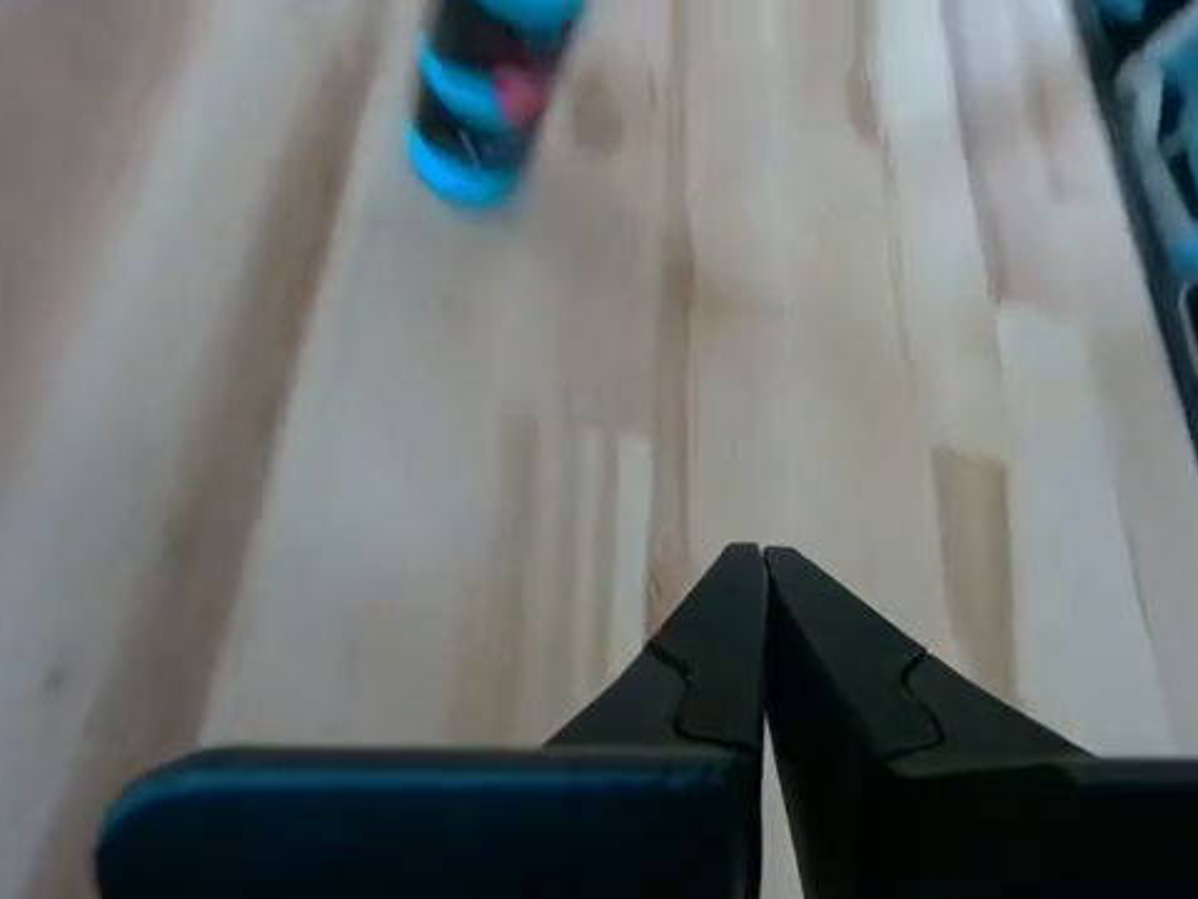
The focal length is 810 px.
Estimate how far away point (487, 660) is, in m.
0.179
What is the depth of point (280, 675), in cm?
16.1
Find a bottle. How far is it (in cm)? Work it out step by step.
Pixel: (495, 41)
Edge pixels: (417, 66), (544, 111)
Size in the image = sqrt((544 - 417)^2 + (111 - 66)^2) = 135 px
Actual size: about 3.1 cm
Distance from the camera = focal length * actual size / size in the image = 810 * 3.1 / 135 = 18.6 cm
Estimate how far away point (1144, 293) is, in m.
0.352
